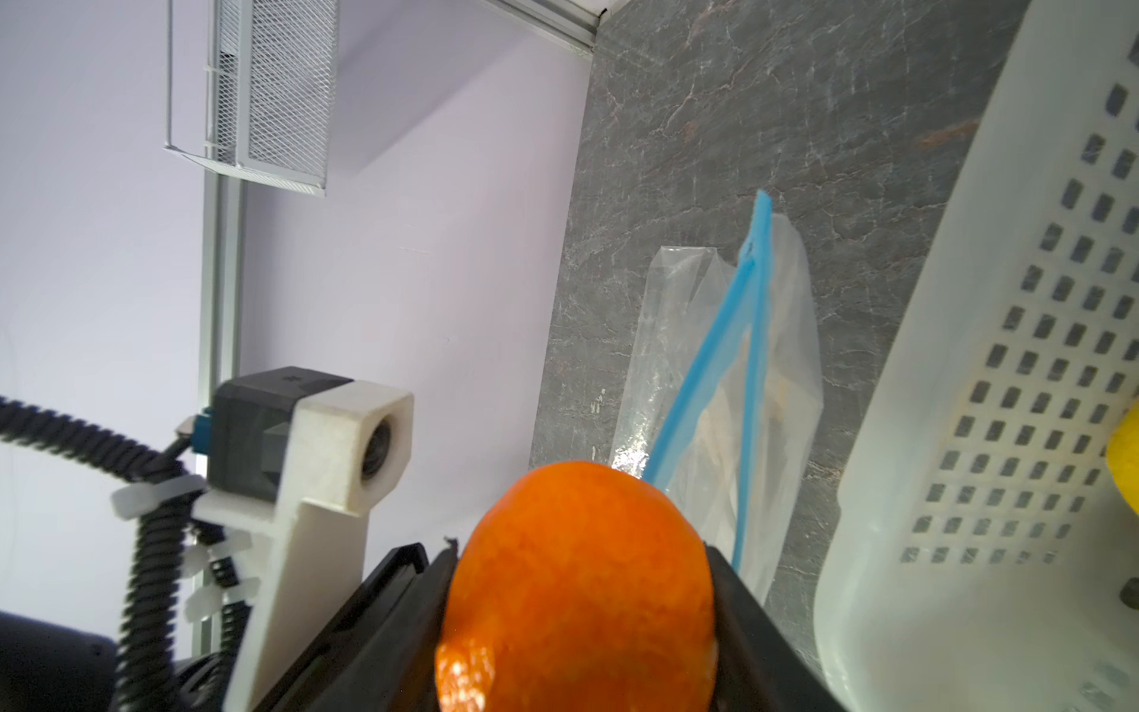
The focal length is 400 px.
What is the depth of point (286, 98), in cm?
32.1
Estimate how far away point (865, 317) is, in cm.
22.3
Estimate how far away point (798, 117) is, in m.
0.266
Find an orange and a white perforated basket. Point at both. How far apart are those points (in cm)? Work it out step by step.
Orange: pixel (579, 621), depth ≈ 6.7 cm
White perforated basket: pixel (982, 559), depth ≈ 13.2 cm
Offset across the image ≈ 13.6 cm
Depth offset = 13.2 − 6.7 = 6.5 cm
Distance = √(offset across the image² + depth offset²) = √(13.6² + 6.5²) = 15.1 cm
